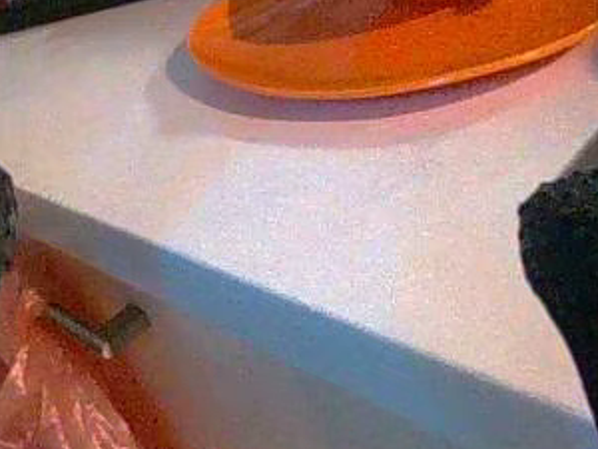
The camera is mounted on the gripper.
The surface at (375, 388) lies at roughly 0.260m from the camera.
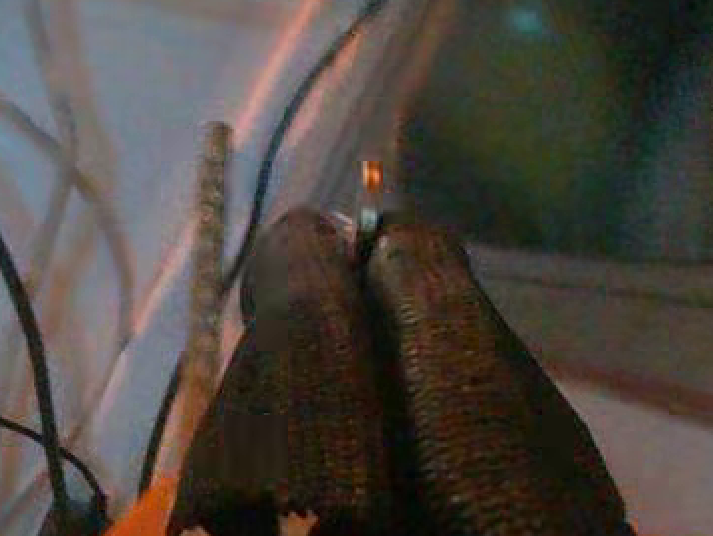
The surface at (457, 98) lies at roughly 0.391m from the camera.
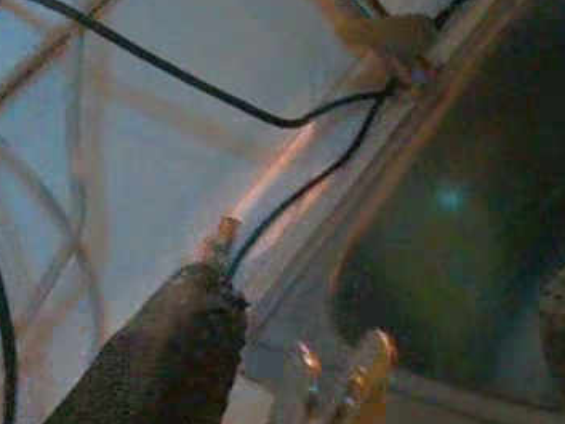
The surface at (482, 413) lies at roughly 0.210m from the camera.
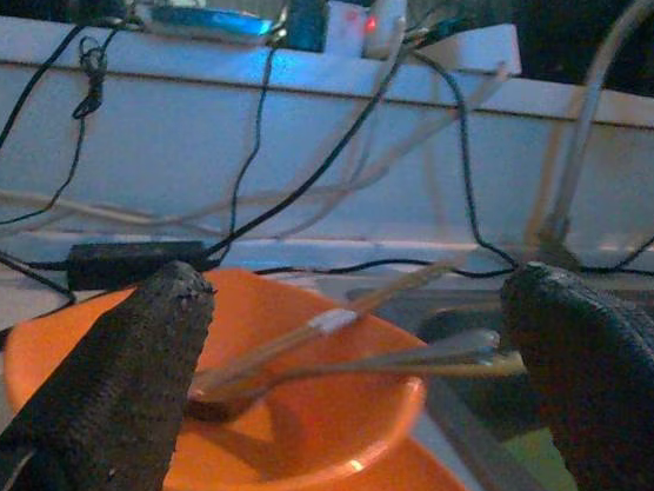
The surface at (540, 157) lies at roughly 0.574m from the camera.
